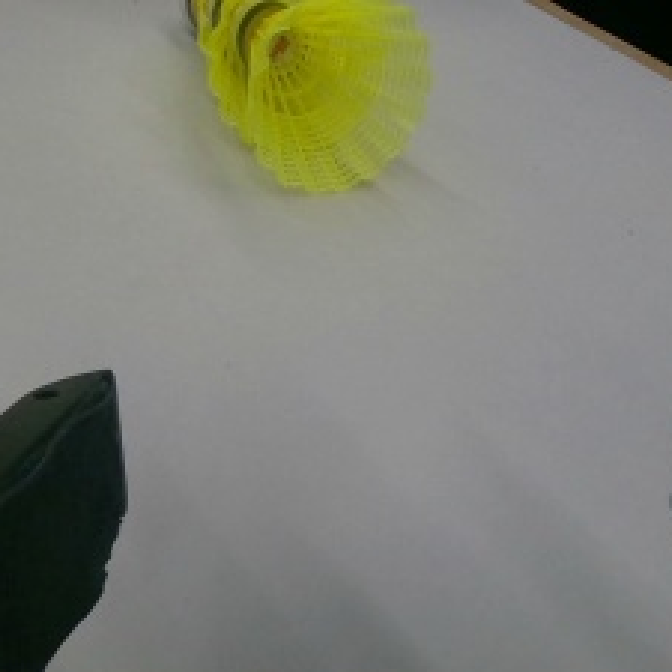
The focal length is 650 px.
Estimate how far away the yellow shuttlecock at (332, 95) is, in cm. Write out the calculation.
Actual span ≈ 7.1 cm
Endpoints: (219, 95), (425, 95)
Span in pixels = 425 − 219 = 206 px
Distance = focal length × actual span / span in pixels = 650 × 7.1 / 206 = 22.4 cm
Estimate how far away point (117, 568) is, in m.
0.12
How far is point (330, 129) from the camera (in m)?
0.23
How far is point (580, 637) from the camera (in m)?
0.14
